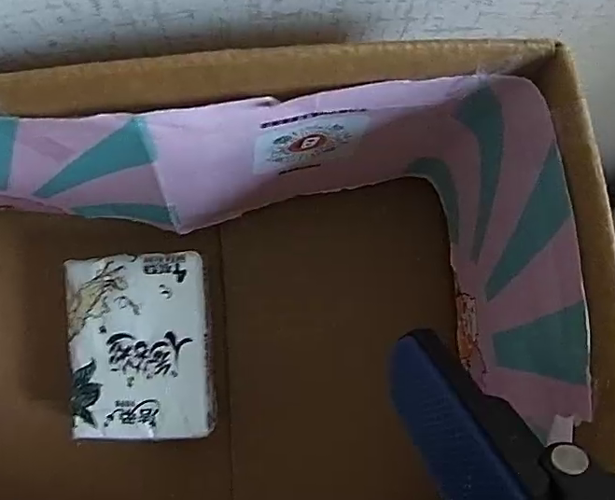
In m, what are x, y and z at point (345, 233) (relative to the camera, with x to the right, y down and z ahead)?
(0.014, -0.006, 0.204)

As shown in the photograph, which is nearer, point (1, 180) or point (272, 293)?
point (1, 180)

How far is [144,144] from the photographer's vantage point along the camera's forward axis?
0.129 m

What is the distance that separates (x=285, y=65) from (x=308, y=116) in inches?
0.70

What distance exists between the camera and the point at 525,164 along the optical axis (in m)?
0.137

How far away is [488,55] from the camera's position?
12.0 centimetres

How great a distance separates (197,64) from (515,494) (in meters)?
0.100

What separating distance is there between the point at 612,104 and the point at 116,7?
0.710ft

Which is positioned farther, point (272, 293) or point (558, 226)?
point (272, 293)

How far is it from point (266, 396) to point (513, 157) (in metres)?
0.113

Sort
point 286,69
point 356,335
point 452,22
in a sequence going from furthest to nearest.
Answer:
point 356,335
point 452,22
point 286,69

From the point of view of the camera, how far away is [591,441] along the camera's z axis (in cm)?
11.6

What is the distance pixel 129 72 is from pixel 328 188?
0.096 meters

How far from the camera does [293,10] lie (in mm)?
129

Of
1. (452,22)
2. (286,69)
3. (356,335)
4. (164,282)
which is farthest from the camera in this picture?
(356,335)

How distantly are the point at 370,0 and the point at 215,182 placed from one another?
0.066 meters

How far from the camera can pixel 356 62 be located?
0.118 metres

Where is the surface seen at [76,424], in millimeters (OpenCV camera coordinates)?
(-73, 61, 175)

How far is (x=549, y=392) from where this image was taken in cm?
13.4

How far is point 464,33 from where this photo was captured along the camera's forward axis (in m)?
0.154

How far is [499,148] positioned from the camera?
14.7 cm

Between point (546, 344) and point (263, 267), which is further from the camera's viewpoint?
point (263, 267)

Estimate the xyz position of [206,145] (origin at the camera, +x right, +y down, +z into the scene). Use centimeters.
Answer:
(-2.4, -2.5, 13.5)
